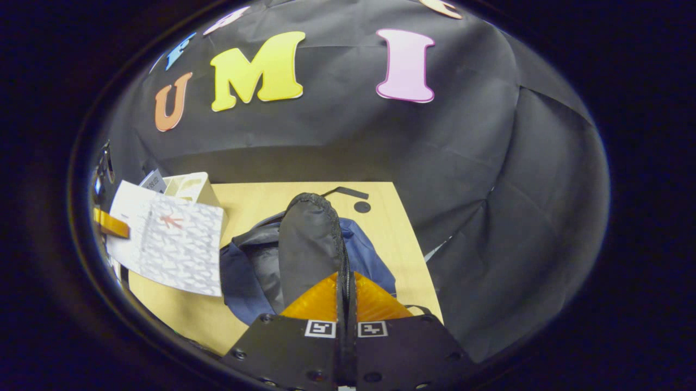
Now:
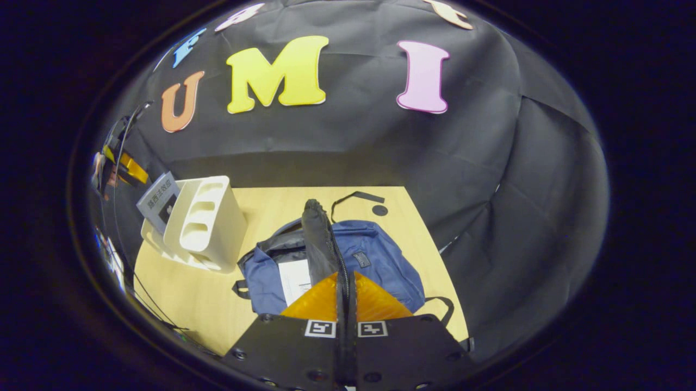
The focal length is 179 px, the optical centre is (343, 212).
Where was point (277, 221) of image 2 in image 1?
[256, 216]
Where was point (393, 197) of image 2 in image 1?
[378, 193]
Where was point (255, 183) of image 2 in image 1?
[238, 178]
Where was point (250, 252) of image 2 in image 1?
[226, 247]
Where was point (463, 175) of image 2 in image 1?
[455, 171]
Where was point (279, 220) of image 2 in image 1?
[259, 215]
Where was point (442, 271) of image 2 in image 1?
[424, 274]
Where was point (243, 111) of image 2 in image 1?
[226, 108]
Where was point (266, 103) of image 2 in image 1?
[246, 100]
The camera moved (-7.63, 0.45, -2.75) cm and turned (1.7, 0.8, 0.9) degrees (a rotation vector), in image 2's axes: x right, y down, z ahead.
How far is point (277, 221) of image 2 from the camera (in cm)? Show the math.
Match in image 1: (256, 216)
Lens distortion: too large to triangulate
Estimated depth ≈ 58.0 cm
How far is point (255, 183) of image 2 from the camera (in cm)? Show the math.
Match in image 1: (238, 178)
Lens distortion: too large to triangulate
Estimated depth ≈ 68.5 cm
